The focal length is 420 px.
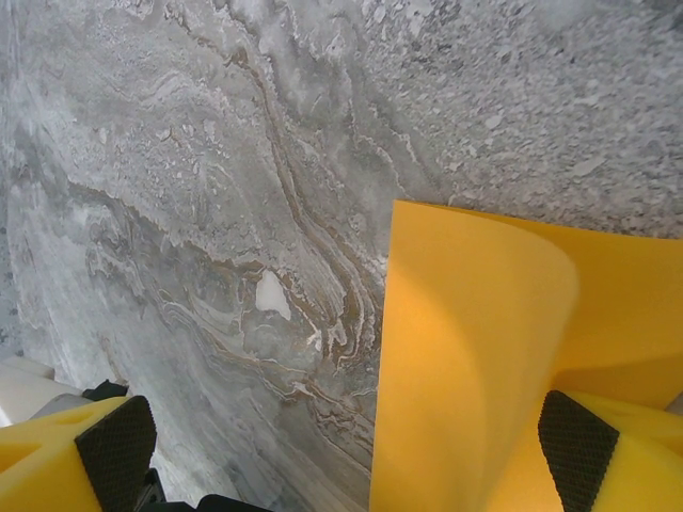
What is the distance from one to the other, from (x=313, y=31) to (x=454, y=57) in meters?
0.052

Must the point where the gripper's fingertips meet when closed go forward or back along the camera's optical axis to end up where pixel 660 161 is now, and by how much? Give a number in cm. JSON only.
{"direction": "back", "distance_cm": 1.7}

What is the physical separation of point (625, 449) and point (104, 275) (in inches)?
12.22

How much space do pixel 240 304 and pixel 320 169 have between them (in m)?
0.074

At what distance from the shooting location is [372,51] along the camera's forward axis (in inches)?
4.57

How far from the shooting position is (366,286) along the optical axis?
0.423 ft

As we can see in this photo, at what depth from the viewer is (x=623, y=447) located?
68 mm

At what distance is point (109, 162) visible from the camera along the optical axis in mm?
257

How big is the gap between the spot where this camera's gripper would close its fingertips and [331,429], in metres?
0.062

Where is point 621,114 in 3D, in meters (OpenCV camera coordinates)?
(0.054, -0.027, 0.080)

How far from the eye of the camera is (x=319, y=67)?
0.130m

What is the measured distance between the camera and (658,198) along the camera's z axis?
0.077 metres

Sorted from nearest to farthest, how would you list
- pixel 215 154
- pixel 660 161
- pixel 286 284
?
pixel 660 161 → pixel 286 284 → pixel 215 154

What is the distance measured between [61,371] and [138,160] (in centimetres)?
30.8

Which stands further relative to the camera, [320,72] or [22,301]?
[22,301]

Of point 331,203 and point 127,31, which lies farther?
point 127,31

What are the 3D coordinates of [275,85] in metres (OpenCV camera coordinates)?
(-0.023, -0.060, 0.145)

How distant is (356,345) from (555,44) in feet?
0.317

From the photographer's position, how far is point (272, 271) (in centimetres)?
16.0

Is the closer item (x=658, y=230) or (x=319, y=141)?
(x=658, y=230)

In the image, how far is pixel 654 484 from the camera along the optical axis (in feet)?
0.202

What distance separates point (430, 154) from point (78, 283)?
0.331m

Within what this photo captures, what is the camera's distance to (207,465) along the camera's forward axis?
0.221m

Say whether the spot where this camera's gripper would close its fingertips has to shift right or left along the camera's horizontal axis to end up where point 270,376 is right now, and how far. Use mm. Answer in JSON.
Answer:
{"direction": "left", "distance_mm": 31}

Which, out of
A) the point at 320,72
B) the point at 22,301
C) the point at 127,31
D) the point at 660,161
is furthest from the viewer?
the point at 22,301

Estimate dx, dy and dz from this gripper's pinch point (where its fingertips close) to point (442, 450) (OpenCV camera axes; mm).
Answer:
(27, 19, 23)

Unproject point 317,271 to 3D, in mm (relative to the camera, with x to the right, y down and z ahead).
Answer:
(-9, 5, 143)
